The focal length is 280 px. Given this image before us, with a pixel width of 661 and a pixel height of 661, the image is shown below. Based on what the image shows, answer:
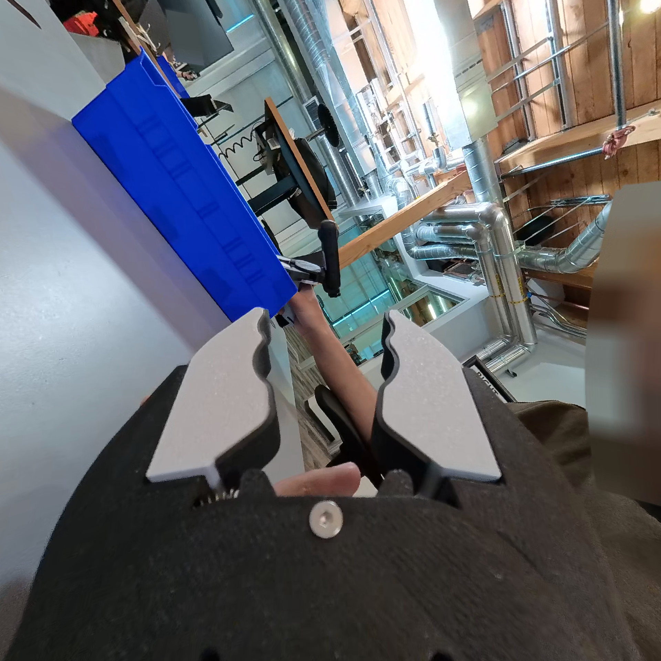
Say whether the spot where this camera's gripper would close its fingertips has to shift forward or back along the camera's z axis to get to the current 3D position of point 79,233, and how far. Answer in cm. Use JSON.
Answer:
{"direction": "forward", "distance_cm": 5.0}

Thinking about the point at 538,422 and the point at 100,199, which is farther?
the point at 538,422

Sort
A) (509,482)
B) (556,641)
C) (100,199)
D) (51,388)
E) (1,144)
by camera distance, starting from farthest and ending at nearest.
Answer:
(100,199), (1,144), (51,388), (509,482), (556,641)

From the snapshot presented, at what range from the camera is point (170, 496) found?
0.057 meters

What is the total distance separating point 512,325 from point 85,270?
361.1 cm

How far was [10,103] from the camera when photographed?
20.7 cm

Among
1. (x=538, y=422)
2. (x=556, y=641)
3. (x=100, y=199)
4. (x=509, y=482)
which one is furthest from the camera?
(x=538, y=422)

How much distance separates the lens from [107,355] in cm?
15.6

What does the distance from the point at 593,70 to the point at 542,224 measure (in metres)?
1.218

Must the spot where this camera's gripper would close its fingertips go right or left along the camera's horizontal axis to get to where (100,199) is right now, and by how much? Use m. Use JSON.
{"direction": "left", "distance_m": 0.204}

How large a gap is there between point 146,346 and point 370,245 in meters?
3.031

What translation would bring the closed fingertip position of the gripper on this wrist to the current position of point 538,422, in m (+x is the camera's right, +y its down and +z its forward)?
(0.269, 0.128, 0.212)

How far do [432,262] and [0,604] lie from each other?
493.8cm

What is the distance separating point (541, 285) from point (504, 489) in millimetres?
4072

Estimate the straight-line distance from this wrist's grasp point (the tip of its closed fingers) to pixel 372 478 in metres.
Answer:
0.428

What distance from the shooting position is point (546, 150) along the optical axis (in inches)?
90.35

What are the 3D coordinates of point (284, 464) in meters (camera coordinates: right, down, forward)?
(-0.046, 0.135, 0.280)

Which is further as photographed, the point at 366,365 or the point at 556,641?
the point at 366,365

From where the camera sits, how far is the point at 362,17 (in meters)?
3.854

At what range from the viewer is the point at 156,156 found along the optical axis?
29.8cm

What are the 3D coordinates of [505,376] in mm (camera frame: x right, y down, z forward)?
(1924, 500, 3042)

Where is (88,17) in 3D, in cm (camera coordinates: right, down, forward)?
(-258.9, -334.9, 296.9)

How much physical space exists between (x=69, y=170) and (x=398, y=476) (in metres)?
0.330

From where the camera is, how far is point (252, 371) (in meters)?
0.089

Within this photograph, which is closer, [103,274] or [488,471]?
[488,471]

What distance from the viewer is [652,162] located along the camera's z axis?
6.785 feet

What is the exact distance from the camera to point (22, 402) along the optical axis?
105mm
